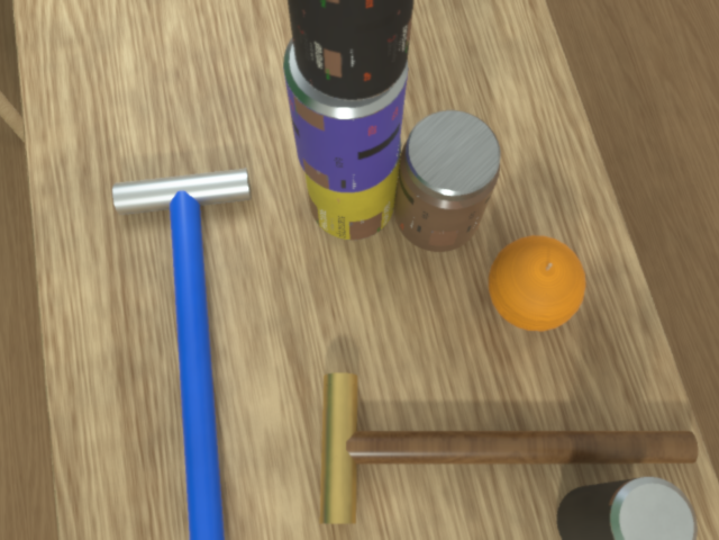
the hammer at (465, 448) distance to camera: 547 mm.
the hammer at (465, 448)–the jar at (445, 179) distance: 202 mm.
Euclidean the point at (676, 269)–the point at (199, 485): 1175 mm.
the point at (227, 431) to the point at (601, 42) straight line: 1365 mm.
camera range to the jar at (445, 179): 518 mm.
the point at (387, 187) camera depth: 551 mm.
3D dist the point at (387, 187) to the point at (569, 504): 270 mm.
